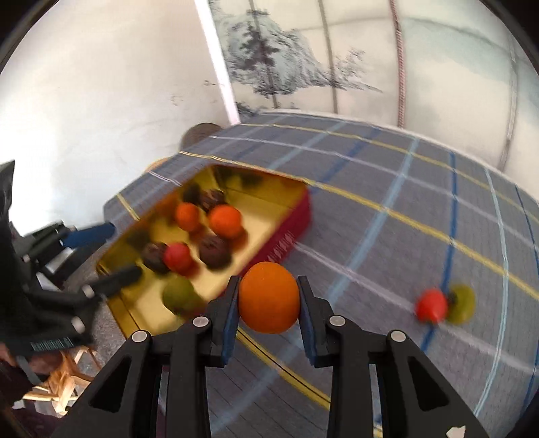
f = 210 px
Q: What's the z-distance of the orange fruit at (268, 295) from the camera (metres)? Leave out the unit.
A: 0.095
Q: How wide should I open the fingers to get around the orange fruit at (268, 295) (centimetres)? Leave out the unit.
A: 3.1
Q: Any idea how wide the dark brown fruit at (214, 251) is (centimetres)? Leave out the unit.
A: 3.5
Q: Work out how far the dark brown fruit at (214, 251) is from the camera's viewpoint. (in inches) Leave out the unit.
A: 8.4
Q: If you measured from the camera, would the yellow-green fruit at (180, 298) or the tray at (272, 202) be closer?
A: yellow-green fruit
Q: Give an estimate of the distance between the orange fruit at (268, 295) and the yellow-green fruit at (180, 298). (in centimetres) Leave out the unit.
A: 11.3
